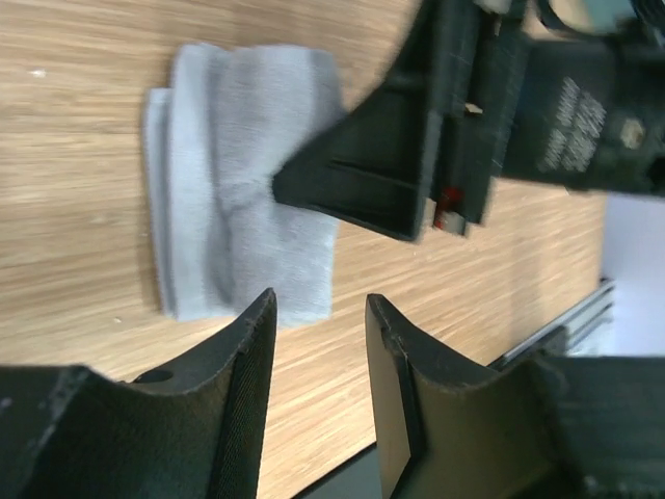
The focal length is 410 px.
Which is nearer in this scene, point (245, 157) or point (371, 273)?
point (245, 157)

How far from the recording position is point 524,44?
14.3 centimetres

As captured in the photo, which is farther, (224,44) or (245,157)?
(224,44)

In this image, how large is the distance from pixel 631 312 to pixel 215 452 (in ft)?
2.672

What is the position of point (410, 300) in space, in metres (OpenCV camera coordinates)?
(0.064, 0.041, 0.338)

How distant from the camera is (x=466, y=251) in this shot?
0.385m

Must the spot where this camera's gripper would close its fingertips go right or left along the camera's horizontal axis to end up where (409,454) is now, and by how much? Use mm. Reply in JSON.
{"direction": "right", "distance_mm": 17}

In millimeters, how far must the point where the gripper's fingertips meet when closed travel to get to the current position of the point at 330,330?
138

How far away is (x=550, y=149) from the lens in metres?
0.149

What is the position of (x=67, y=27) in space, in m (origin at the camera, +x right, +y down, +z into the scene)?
(-0.110, -0.092, 0.166)

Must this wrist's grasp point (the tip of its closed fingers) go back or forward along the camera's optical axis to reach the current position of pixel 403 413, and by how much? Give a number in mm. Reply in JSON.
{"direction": "back", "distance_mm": 71}

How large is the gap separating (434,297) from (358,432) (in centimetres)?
13.0

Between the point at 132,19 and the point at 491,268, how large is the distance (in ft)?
1.218

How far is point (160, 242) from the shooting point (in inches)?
7.68

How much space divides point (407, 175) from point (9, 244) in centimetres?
16.3

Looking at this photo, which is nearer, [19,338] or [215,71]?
[19,338]

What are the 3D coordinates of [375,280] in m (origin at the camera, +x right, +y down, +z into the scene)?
(0.032, 0.021, 0.306)

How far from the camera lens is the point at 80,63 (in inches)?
6.71

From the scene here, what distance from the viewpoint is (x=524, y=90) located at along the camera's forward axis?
0.471ft

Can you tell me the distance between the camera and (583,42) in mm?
143

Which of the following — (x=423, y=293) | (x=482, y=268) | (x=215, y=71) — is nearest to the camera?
(x=215, y=71)

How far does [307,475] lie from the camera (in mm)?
284

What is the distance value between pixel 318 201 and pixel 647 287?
0.702 m

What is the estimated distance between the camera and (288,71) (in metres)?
0.178

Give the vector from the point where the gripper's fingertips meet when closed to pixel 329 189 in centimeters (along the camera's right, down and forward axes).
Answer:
(0.2, -4.7, 4.0)

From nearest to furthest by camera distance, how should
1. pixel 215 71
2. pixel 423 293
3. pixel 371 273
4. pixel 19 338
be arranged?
1. pixel 19 338
2. pixel 215 71
3. pixel 371 273
4. pixel 423 293

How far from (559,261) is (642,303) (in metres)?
0.259
